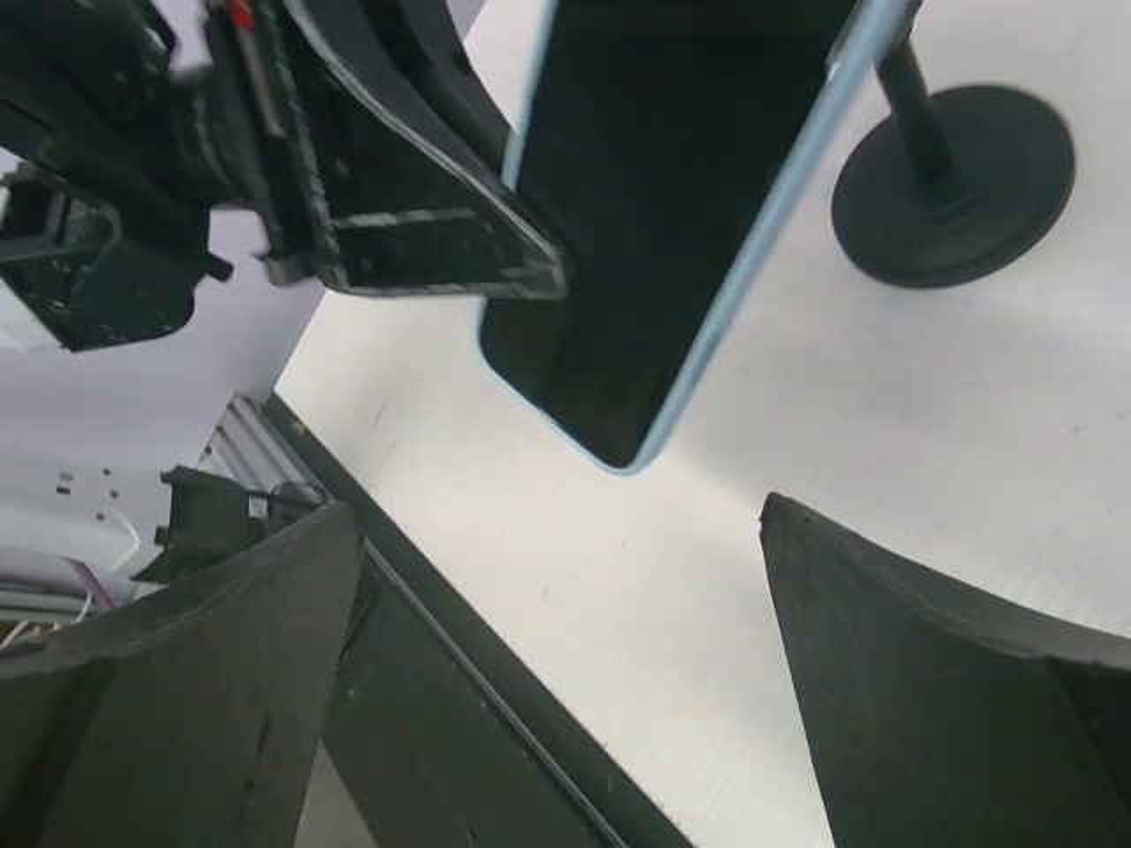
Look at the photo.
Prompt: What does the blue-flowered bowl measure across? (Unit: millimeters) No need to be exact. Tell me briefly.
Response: I can't spot any blue-flowered bowl.

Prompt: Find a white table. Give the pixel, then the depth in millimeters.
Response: (709, 583), 374 millimetres

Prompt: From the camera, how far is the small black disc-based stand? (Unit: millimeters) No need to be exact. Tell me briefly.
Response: 337 millimetres, roughly.

